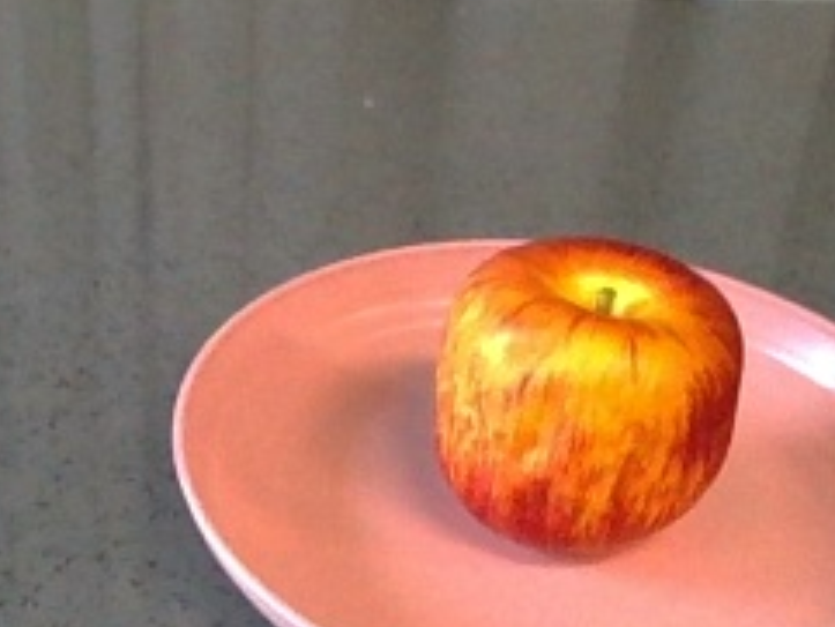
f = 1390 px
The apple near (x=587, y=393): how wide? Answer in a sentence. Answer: The estimated width of the apple near (x=587, y=393) is 0.065 m.
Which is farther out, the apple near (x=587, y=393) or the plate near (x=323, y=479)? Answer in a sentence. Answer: Comparing the plate near (x=323, y=479) and the apple near (x=587, y=393), the more distant object is the plate.
